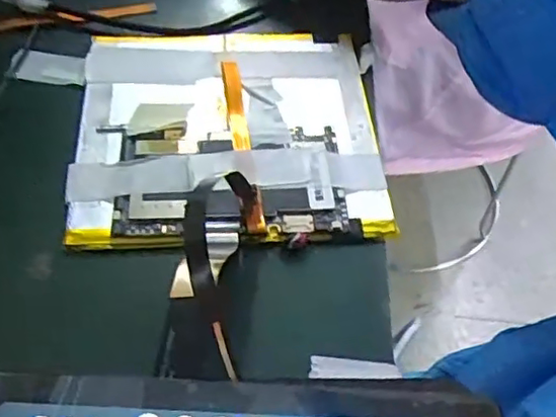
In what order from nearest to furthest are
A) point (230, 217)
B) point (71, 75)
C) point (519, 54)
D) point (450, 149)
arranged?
point (230, 217), point (71, 75), point (519, 54), point (450, 149)

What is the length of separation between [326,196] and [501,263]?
0.99 meters

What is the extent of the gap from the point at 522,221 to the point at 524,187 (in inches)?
2.50

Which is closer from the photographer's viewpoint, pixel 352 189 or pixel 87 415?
pixel 87 415

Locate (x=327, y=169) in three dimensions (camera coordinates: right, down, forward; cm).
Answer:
(2.1, -1.6, 26.4)

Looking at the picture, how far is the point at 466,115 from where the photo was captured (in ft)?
2.46

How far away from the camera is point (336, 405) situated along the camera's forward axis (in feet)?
0.60

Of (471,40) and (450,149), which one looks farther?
(450,149)

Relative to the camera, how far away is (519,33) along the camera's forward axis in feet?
1.04

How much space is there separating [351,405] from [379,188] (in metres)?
0.10

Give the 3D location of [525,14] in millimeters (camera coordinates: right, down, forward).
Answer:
(120, -94, 308)

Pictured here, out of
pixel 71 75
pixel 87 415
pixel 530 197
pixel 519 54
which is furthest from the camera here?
pixel 530 197

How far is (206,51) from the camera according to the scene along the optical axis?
31.1 centimetres

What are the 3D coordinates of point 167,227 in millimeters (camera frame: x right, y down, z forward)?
(-43, 7, 245)

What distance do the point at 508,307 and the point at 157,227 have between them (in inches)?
38.32

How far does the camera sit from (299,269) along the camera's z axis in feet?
0.81

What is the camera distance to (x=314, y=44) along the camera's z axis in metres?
0.32

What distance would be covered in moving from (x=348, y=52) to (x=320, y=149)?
68mm

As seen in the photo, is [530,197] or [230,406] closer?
[230,406]

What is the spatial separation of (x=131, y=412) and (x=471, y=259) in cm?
106.2

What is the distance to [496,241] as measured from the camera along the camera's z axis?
3.884 ft

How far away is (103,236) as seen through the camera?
0.24 meters

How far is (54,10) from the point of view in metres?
0.32
